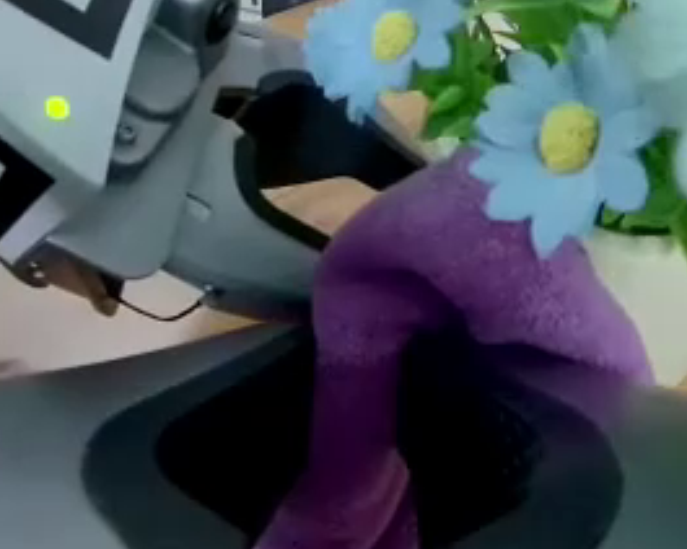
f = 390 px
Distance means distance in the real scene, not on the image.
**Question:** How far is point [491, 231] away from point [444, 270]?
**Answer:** Around 1.5 centimeters, point to point.

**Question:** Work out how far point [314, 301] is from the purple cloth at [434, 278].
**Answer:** It comes to 3.2 centimeters.

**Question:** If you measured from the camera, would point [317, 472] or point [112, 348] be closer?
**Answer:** It looks like point [317, 472] is nearer.

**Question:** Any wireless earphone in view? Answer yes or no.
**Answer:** no

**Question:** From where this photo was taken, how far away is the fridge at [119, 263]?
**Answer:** I can't tell, because I don't see any fridge.

